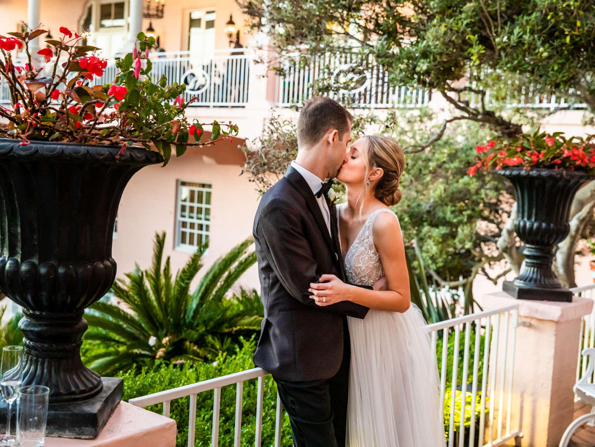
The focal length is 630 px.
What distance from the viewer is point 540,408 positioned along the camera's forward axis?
4.08 m

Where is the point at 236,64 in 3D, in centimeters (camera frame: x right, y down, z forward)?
(-109, -287, 1135)

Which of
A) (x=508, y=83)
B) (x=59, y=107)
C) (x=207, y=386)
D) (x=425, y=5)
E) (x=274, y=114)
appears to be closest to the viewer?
(x=59, y=107)

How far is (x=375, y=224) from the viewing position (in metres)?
2.46

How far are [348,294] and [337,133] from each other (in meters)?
0.58

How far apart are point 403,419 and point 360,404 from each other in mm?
230

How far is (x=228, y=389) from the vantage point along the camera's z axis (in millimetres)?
4860

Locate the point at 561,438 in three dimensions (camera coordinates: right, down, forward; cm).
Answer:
(170, 138, 409)

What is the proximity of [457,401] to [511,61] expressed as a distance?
2473mm

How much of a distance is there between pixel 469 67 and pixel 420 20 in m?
0.63

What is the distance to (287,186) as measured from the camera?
86.3 inches

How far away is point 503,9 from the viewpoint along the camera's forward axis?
4591 mm

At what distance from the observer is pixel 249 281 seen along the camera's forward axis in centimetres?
1233

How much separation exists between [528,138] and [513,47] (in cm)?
78

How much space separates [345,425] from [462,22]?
3.20 m

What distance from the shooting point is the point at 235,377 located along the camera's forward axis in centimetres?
223

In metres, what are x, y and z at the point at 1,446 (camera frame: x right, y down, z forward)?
(-0.73, 0.55, 1.55)

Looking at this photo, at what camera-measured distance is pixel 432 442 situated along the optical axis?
8.59 feet

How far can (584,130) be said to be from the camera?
8.65 metres

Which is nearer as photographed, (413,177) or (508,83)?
(508,83)

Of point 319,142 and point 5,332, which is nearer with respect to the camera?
point 319,142

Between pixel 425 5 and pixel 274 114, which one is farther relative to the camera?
pixel 274 114

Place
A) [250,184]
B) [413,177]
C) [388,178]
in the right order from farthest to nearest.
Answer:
[250,184] → [413,177] → [388,178]
